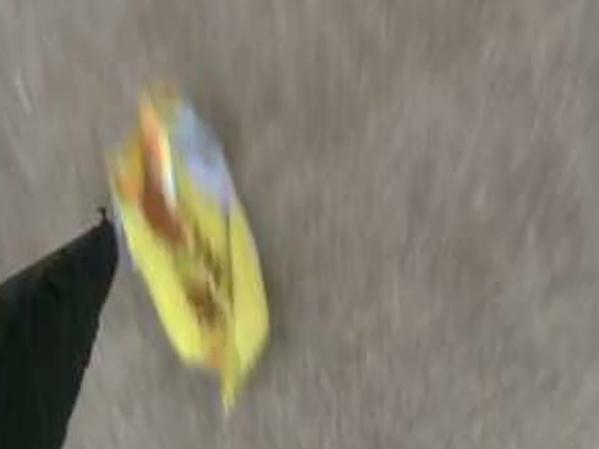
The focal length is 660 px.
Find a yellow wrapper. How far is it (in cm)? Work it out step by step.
Location: (193, 250)
Endpoints: (135, 269), (250, 226)
Size in the image = √((250 - 135)² + (269 - 226)²) = 123 px
Real size ≈ 4.9 cm
Distance from the camera = focal length · real size / size in the image = 660 · 4.9 / 123 = 26.3 cm
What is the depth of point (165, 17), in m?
0.300
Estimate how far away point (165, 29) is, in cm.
30.0
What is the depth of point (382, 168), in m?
0.261
